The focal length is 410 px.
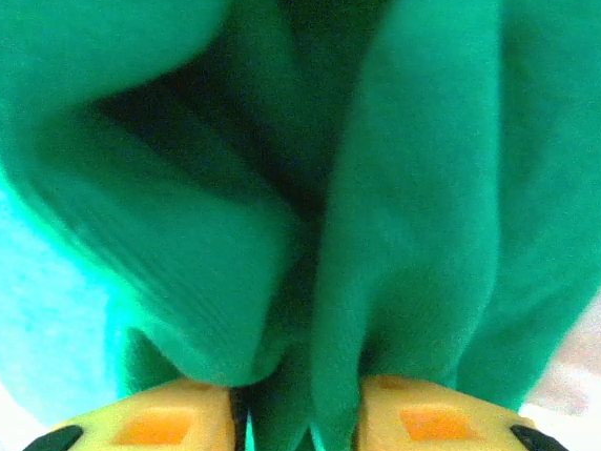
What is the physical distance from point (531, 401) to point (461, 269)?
0.038 metres

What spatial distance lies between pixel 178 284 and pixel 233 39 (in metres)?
0.044

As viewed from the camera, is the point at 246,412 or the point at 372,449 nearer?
the point at 372,449

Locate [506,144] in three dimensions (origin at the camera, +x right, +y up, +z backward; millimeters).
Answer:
(39, 15, -78)

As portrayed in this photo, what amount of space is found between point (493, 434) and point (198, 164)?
6.6 centimetres

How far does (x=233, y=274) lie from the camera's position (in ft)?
0.239

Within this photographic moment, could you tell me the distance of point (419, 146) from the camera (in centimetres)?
7.3

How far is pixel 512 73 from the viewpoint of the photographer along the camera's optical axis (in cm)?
7.3

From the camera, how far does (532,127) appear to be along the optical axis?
0.250 ft

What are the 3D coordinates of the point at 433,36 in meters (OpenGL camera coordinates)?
(0.021, 0.031, -0.067)

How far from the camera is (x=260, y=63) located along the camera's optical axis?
0.076m

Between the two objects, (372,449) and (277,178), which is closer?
(372,449)

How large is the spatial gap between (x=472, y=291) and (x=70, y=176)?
7.4 cm

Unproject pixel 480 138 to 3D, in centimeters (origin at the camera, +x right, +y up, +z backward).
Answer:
(3.2, 1.5, -7.3)

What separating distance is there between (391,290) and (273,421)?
0.035 meters

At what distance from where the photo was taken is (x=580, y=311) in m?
0.082

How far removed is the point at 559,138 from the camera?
0.075 meters

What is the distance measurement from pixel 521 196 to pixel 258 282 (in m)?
0.053

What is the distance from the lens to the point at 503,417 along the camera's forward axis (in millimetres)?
66

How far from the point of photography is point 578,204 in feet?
0.254
